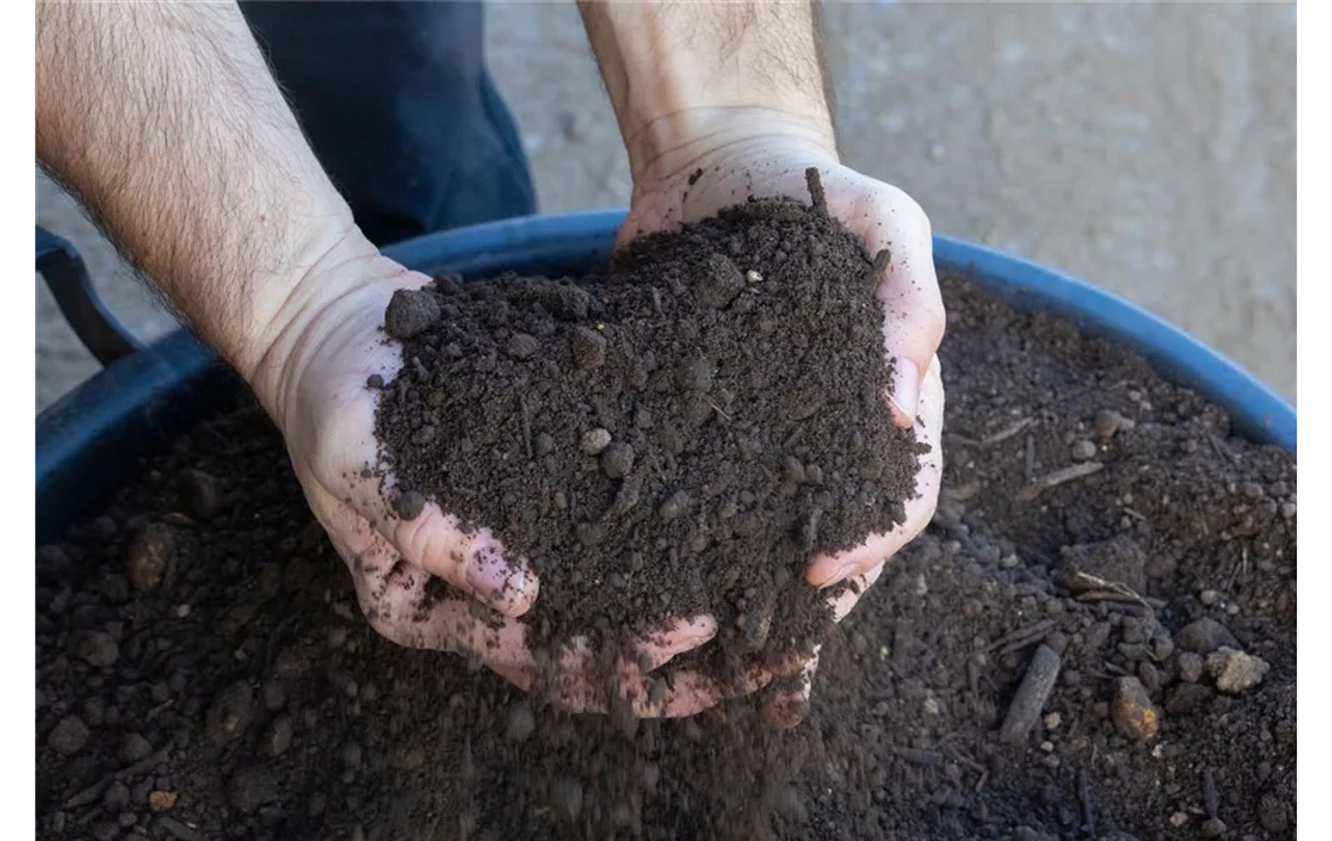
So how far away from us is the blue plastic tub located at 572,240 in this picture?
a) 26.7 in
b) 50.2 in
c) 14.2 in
a
